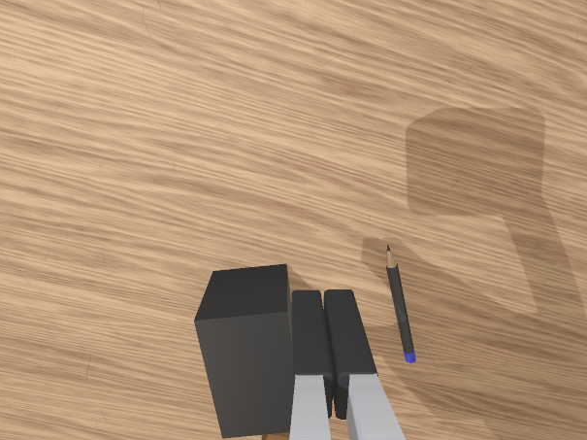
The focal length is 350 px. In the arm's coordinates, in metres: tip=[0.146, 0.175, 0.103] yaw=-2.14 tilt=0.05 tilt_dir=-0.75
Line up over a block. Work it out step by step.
Block: at (248, 349)
Spot straight below the gripper: (301, 192)
Error right in the image ≈ -0.034 m
Error up in the image ≈ -0.077 m
Image right, in the arm's axes = (cos(yaw), sin(yaw)) = (cos(-2.14), sin(-2.14)) = (-0.539, -0.842)
Image up, in the arm's axes = (-sin(yaw), cos(yaw)) = (0.842, -0.539)
Move = error right × image right + error up × image up = -0.034 × (-0.539, -0.842) + (-0.077) × (0.842, -0.539) = (-0.047, 0.070) m
New position = tip + move = (0.146, 0.175) + (-0.047, 0.070) = (0.099, 0.245) m
Distance to move = √((-0.047)² + 0.070²) = 0.084 m
Lined up before the move (within 0.02 m)? 0.084 ≥ 0.02, so no
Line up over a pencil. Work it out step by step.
Pencil: at (400, 307)
Spot straight below the gripper: (301, 192)
Error right in the image ≈ 0.071 m
Error up in the image ≈ -0.085 m
Image right, in the arm's axes = (cos(yaw), sin(yaw)) = (cos(-2.14), sin(-2.14)) = (-0.539, -0.842)
Image up, in the arm's axes = (-sin(yaw), cos(yaw)) = (0.842, -0.539)
Move = error right × image right + error up × image up = 0.071 × (-0.539, -0.842) + (-0.085) × (0.842, -0.539) = (-0.110, -0.014) m
New position = tip + move = (0.146, 0.175) + (-0.110, -0.014) = (0.036, 0.161) m
Distance to move = √((-0.110)² + (-0.014)²) = 0.111 m
Lined up before the move (within 0.02 m)? 0.111 ≥ 0.02, so no
